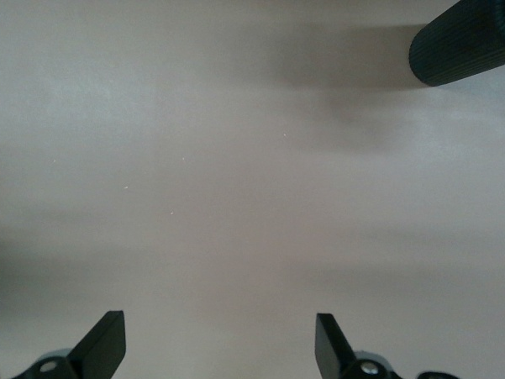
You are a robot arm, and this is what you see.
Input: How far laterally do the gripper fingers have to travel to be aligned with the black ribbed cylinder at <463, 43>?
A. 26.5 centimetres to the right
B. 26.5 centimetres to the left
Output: A
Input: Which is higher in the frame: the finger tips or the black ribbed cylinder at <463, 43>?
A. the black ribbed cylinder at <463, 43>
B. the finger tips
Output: A
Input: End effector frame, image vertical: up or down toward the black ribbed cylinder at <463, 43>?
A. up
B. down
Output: A
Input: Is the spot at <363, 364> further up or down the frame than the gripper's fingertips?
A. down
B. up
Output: A
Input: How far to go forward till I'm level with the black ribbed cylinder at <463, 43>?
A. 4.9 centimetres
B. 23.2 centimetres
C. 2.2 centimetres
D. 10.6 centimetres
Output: B
